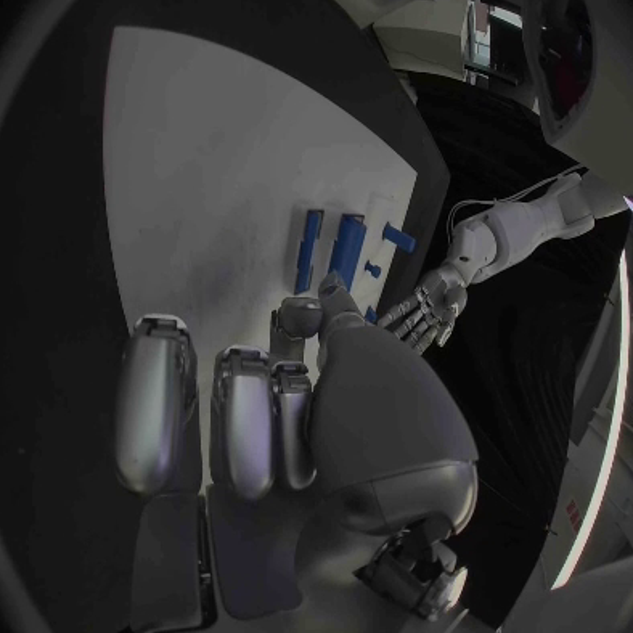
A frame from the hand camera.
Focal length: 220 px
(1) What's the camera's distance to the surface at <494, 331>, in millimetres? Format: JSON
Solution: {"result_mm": 752}
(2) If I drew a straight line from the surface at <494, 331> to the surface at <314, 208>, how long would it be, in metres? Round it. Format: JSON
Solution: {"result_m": 0.98}
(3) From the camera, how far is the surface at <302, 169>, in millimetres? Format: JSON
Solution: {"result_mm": 138}
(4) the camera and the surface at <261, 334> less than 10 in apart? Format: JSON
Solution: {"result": true}
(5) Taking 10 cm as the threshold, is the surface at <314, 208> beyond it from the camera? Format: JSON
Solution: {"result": true}
